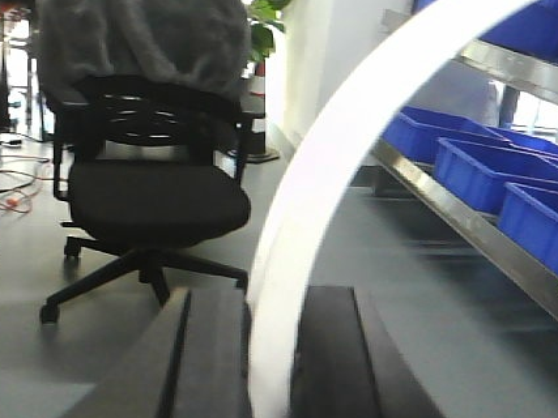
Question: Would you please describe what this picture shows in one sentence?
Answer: A dark gripper at the bottom of the view is in front of a grey floor, with a long white curved strip rising from it, a black office chair with a grey furry cover draped over its back on the left, and blue bins on a metal rack on the right.

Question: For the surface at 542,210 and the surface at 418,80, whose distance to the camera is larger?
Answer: It would be the surface at 542,210.

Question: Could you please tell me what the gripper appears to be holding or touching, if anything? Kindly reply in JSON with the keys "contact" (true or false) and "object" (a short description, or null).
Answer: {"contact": true, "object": "white curved strip"}

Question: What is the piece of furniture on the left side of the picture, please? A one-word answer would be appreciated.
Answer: Chair

